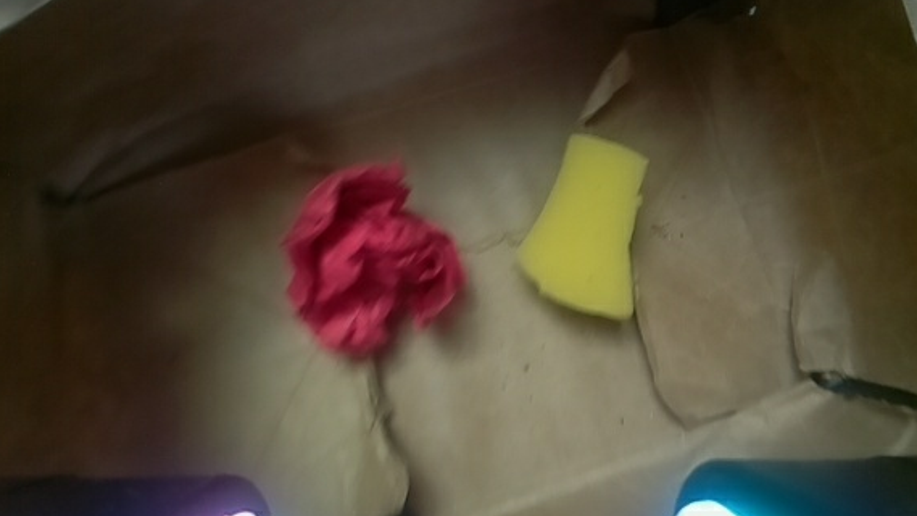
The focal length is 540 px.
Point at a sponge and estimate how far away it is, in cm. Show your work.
Position in the image: (572, 253)
Endpoints: (572, 307), (589, 136)
Size in the image = sqrt((589 - 572)^2 + (307 - 136)^2) = 172 px
Physical size: about 5.6 cm
Depth = focal length * physical size / size in the image = 540 * 5.6 / 172 = 17.6 cm
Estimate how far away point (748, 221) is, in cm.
20.6
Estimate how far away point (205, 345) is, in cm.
20.0
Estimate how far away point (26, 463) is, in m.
0.161
